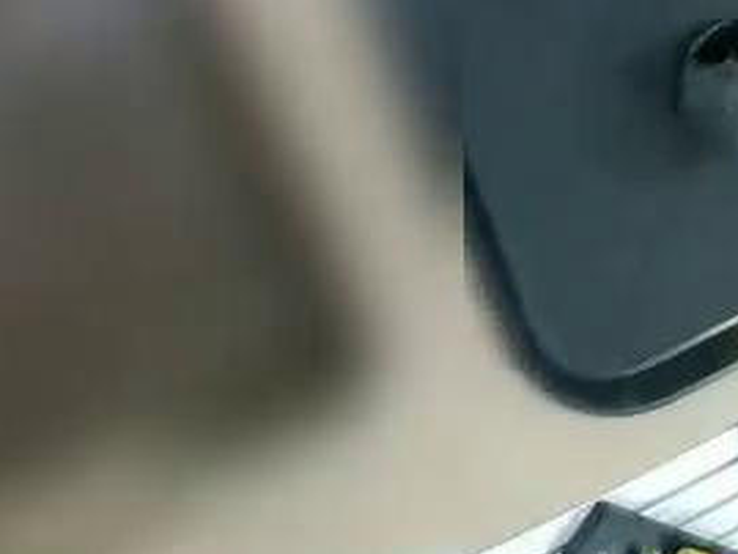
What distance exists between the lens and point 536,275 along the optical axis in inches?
15.54

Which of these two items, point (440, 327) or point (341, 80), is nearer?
point (341, 80)

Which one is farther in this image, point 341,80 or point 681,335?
point 681,335

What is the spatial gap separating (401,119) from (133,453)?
0.556 feet

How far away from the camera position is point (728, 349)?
422mm

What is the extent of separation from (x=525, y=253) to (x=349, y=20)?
0.380ft

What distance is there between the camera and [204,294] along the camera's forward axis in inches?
14.55

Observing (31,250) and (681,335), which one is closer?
(31,250)

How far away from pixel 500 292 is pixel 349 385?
71 millimetres

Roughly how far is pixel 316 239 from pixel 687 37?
166 millimetres

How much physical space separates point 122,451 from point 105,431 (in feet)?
0.036

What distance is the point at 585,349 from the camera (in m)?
0.412

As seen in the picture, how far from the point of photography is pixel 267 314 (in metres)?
0.378

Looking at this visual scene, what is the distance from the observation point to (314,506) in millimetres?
413

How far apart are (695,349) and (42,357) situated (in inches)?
10.81

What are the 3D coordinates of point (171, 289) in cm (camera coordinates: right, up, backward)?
(-7.4, -0.4, -36.6)

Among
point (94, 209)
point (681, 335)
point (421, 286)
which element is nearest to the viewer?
point (94, 209)

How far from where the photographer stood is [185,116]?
13.57 inches

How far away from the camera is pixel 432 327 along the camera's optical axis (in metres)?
0.393

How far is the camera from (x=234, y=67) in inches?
13.48

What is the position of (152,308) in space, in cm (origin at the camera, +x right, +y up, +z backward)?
(-8.1, -1.2, -36.8)

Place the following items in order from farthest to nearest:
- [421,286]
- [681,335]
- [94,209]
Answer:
[681,335]
[421,286]
[94,209]

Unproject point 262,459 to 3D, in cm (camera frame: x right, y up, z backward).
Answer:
(-4.4, -7.4, -40.0)
